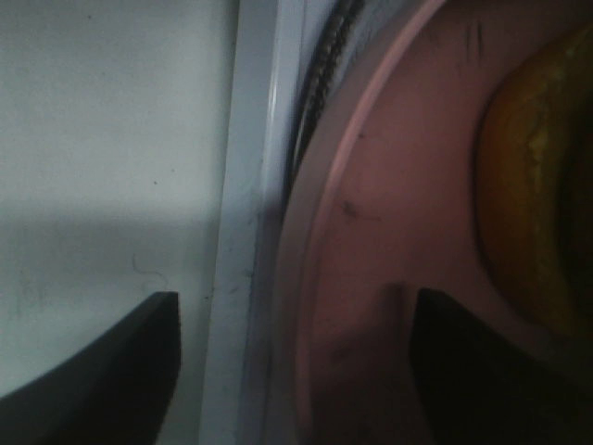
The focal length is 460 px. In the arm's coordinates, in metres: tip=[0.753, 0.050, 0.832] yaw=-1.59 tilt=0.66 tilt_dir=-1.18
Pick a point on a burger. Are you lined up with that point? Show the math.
Burger: at (533, 185)
Spot straight below the gripper: (201, 276)
Gap right in the image ≈ 0.074 m
Gap up in the image ≈ 0.035 m
Image right, in the arm's axes = (cos(yaw), sin(yaw)) = (cos(-1.59), sin(-1.59)) = (-0.019, -1.000)
Image up, in the arm's axes = (-sin(yaw), cos(yaw)) = (1.000, -0.019)
Move = gap right · image right + gap up · image up = 0.074 · (-0.019, -1.000) + 0.035 · (1.000, -0.019) = (0.034, -0.075) m
New position = tip + move = (0.753, 0.050) + (0.034, -0.075) = (0.787, -0.025) m
Distance to move = √(0.034² + (-0.075)²) = 0.082 m
Lined up (within 0.02 m)? 0.082 ≥ 0.02, so no
